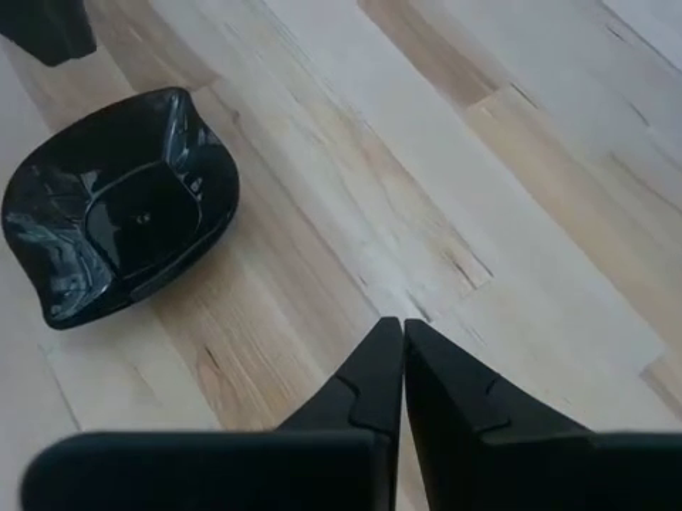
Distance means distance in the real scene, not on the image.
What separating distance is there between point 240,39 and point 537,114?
15.6cm

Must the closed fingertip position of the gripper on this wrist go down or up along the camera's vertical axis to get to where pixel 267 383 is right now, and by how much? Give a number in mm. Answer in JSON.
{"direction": "down", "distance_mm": 31}

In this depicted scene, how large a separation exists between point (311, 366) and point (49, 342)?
0.330 feet

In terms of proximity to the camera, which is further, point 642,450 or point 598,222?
point 598,222

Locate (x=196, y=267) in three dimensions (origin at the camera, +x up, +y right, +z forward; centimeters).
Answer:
(-0.5, -5.9, 19.4)

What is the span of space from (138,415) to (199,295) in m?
0.05

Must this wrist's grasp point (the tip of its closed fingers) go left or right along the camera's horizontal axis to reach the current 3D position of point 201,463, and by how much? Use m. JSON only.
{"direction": "left", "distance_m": 0.026}

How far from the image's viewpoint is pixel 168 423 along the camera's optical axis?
174 millimetres

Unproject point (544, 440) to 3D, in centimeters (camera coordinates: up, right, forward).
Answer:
(-1.7, 1.9, 4.2)

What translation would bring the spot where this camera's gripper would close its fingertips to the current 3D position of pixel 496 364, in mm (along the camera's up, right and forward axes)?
(-26, 50, 82)

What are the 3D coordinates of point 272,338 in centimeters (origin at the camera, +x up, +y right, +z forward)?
(-3.3, -2.7, 18.7)

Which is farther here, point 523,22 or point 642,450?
point 523,22

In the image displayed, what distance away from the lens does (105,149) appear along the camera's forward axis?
0.609 ft

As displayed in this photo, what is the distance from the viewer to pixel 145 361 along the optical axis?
0.18 m

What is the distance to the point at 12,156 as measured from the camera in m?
0.20

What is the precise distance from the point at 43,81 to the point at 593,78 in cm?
27.6

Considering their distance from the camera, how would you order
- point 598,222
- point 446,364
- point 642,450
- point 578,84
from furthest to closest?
point 578,84, point 598,222, point 446,364, point 642,450

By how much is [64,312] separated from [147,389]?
0.134 ft

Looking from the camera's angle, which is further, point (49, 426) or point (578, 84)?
point (578, 84)

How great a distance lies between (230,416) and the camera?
6.94 inches

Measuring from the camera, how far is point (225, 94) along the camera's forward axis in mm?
222

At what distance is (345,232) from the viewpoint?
204 mm

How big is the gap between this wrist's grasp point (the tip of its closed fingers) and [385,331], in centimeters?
1.2

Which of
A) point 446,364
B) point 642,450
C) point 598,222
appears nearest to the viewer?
point 642,450

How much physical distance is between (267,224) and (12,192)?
0.329 feet

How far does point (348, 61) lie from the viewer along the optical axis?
23.6 centimetres

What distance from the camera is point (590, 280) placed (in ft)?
0.68
